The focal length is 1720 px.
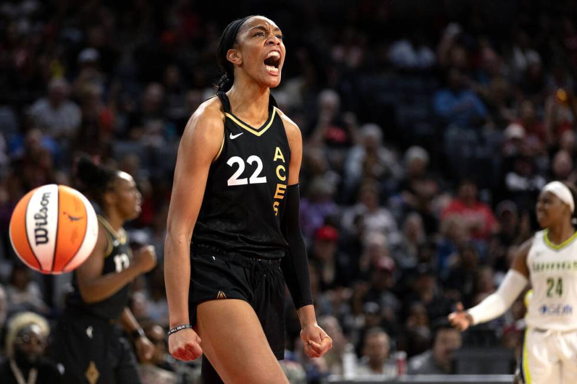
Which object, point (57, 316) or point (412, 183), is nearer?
point (57, 316)

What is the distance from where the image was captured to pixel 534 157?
2280 centimetres

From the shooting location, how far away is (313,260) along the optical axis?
1993cm

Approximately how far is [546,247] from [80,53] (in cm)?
1337

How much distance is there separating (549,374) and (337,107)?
44.9 ft

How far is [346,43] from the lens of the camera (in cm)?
2821

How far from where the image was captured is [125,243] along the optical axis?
11.4 meters

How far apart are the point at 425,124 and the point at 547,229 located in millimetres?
13611

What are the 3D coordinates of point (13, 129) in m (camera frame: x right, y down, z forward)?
(-3.53, -0.81, 22.07)

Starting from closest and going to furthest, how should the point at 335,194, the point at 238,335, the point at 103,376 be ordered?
the point at 238,335 → the point at 103,376 → the point at 335,194

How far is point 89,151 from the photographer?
2016 centimetres

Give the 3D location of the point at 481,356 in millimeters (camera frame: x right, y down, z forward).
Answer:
(1771, 1509, 15748)

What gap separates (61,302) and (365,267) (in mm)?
4019

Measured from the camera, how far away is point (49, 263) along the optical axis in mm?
10392

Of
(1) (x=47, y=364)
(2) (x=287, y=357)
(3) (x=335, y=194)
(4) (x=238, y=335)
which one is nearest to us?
(4) (x=238, y=335)

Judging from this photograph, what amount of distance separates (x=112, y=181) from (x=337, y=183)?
37.5ft

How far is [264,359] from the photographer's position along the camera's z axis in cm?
681

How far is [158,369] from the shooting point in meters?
14.7

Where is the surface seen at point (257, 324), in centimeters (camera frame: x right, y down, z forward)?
(-13, 54, 698)

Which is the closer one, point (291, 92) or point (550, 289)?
point (550, 289)

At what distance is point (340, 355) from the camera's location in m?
17.4

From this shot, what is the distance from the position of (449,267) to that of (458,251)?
0.46 meters

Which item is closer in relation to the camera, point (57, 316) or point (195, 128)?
point (195, 128)
